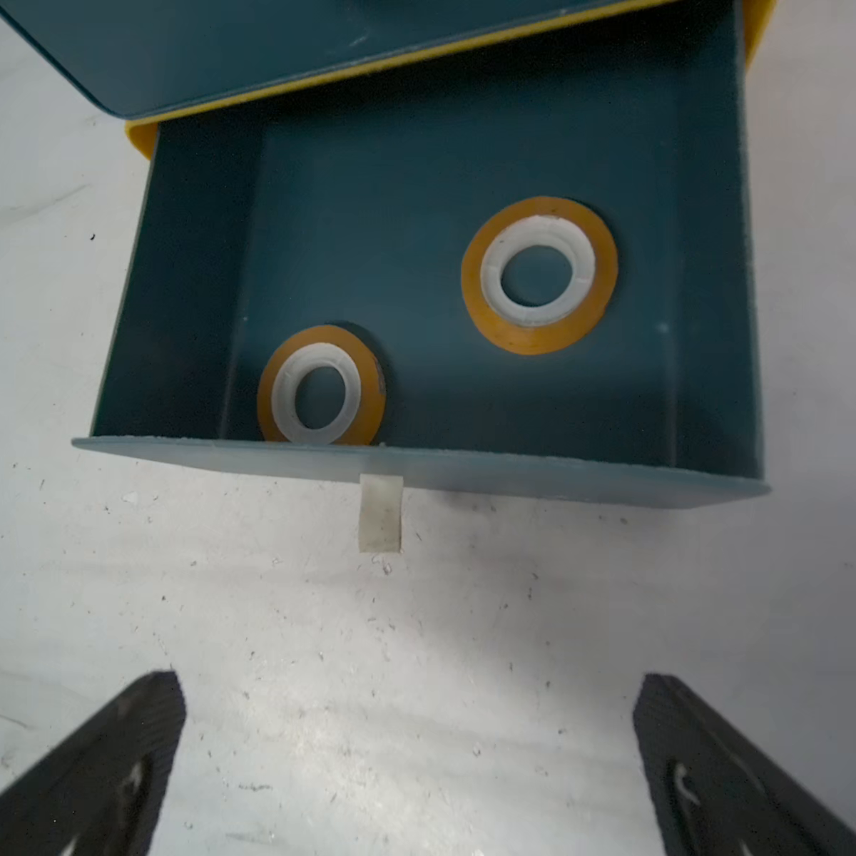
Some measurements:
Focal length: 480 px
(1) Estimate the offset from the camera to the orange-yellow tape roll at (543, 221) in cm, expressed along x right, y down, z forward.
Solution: (4.9, -7.1, 17.7)
